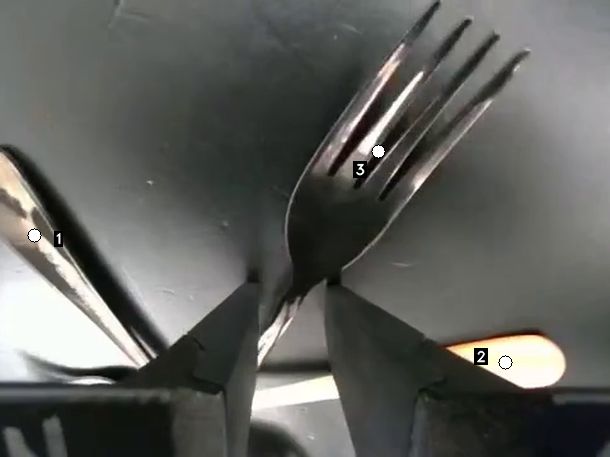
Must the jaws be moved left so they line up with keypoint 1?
yes

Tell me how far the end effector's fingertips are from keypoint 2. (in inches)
2.2

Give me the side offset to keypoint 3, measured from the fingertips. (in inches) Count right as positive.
0.6

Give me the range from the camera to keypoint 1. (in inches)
4.2

